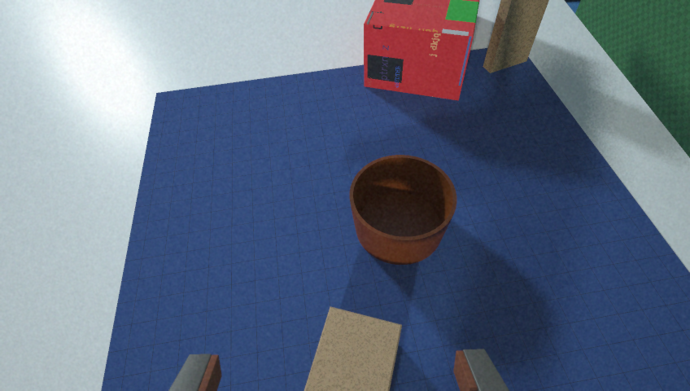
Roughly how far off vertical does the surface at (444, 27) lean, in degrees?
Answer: 90
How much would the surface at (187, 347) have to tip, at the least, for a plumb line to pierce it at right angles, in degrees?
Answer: 0
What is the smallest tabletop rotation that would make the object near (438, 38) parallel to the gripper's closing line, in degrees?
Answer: 73
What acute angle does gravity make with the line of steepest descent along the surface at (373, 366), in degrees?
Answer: 90
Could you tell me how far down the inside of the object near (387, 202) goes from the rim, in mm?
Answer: 36
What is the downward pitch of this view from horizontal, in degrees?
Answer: 53
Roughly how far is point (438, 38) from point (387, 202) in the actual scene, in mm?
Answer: 144
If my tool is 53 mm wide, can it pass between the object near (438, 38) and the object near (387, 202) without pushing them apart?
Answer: yes
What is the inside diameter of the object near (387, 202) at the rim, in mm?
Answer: 65
